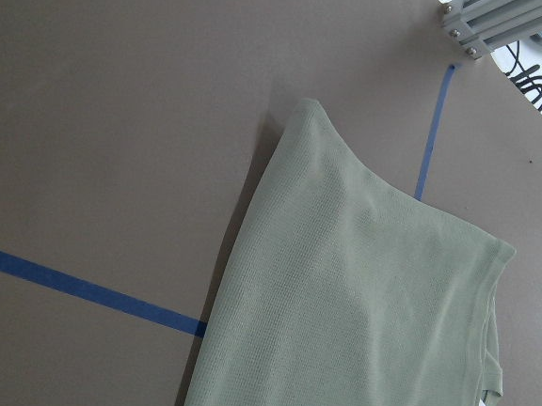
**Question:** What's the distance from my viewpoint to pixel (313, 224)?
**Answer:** Approximately 34.8 cm.

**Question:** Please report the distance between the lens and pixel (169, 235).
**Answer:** Approximately 28.6 cm.

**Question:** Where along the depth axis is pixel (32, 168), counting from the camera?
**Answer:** Approximately 24.5 cm.

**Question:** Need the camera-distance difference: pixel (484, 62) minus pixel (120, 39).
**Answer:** Approximately 23.9 cm.

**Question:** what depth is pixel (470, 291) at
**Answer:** Approximately 45.7 cm.

